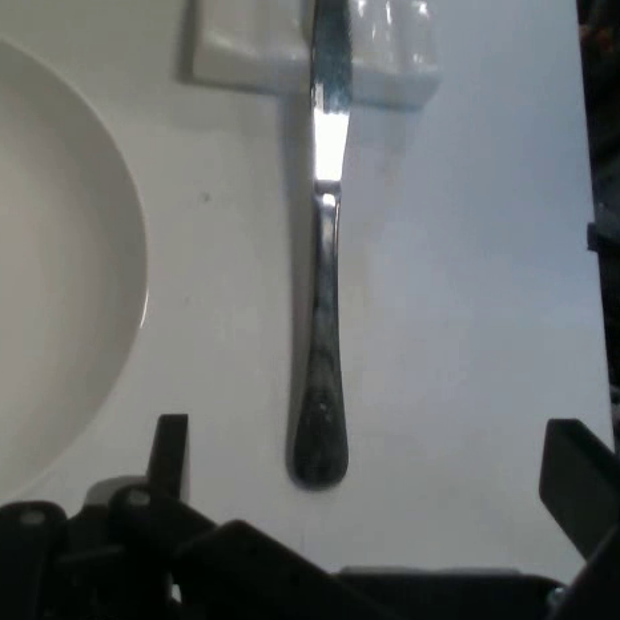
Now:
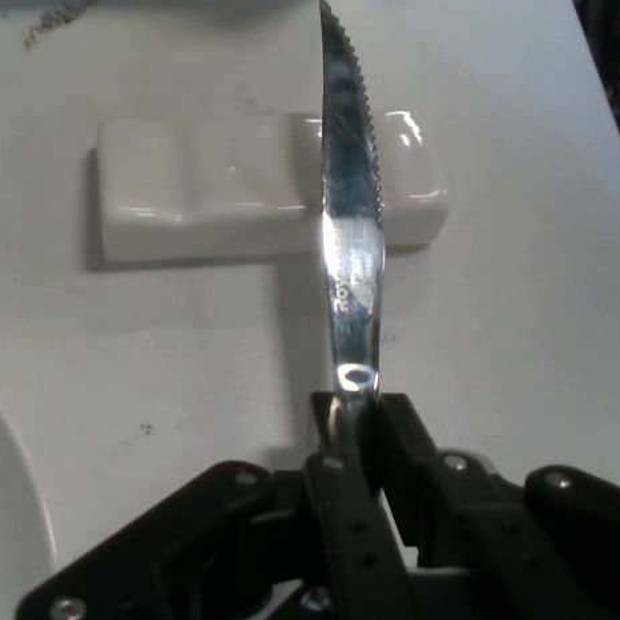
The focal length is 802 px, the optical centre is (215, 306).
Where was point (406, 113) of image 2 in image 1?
[426, 5]
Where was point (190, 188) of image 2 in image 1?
[262, 31]
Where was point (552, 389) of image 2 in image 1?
[486, 222]
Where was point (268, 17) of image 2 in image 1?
out of view
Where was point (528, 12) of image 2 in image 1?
out of view
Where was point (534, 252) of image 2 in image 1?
[497, 127]
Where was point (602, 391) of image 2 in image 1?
[519, 230]
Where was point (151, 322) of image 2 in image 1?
[216, 126]
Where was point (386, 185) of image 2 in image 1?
[401, 55]
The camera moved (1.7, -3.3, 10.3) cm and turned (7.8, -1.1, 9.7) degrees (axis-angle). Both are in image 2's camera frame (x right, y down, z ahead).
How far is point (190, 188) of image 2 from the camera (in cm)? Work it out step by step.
Same point in image 1: (262, 31)
Lens distortion: small
Corrected for the turn = (262, 31) rotated by (-7.8, 1.1, -9.7) degrees = (239, 143)
Disparity in x = 239 - 190 = 49 px
Pixels from centre = 239 - 215 = 24 px
Depth = (focal length × move right - pixels from centre × move ahead) / disparity = (802 × 1.7 - 24 × 10.3) / 49 = (1363.4 - 247.2) / 49 = 1116.2 / 49 = 22.8 cm
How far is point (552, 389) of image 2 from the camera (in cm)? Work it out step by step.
Same point in image 1: (486, 222)
Lens distortion: small
Corrected for the turn = (486, 222) rotated by (-7.8, 1.1, -9.7) degrees = (492, 285)
Disparity in y = 285 - 389 = -104 px
Pixels from centre = 285 - 306 = -21 px
Depth = (focal length × move down - pixels from centre × move ahead) / disparity = (802 × (-3.3) - (-21) × 10.3) / (-104) = (-2646.6 - (-216.3)) / (-104) = -2430.3 / (-104) = 23.4 cm
